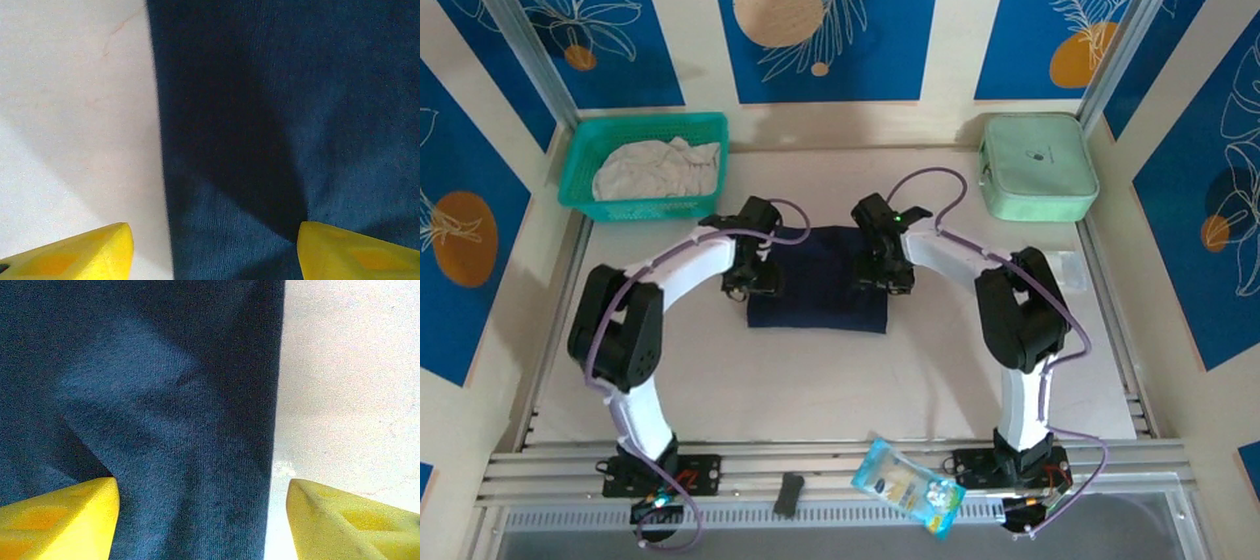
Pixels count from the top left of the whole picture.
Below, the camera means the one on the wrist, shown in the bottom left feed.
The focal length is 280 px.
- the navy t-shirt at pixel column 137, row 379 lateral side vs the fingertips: left
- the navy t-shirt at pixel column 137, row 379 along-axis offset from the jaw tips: 0.024m
